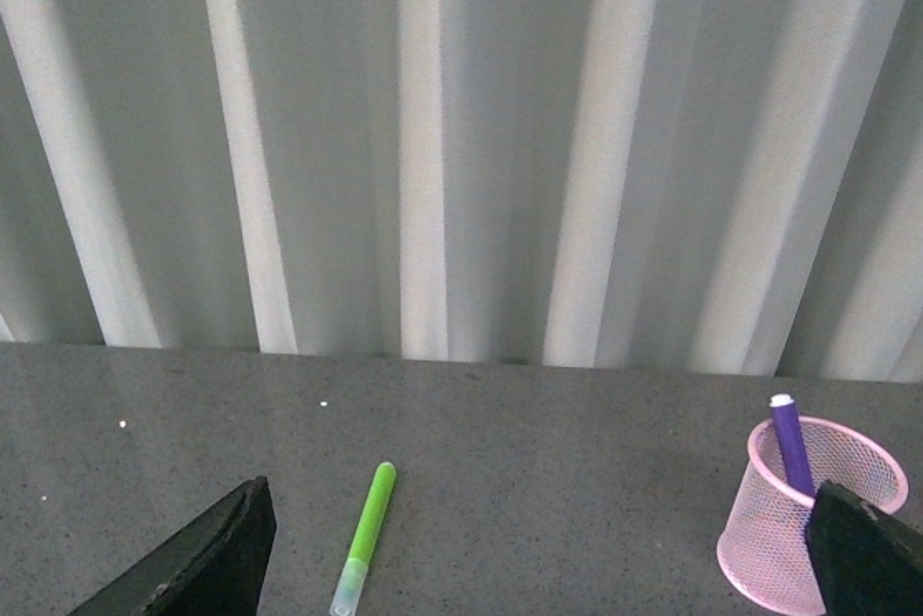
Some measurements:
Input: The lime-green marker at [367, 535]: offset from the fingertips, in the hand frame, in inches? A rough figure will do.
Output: Left by 3 in, then down by 10 in, then forward by 10 in.
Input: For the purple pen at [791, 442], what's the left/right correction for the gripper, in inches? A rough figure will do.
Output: Right by 8 in.
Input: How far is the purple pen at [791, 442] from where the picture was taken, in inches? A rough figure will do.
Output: Approximately 16 in.
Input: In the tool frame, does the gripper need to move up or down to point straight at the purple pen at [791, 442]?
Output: Down.
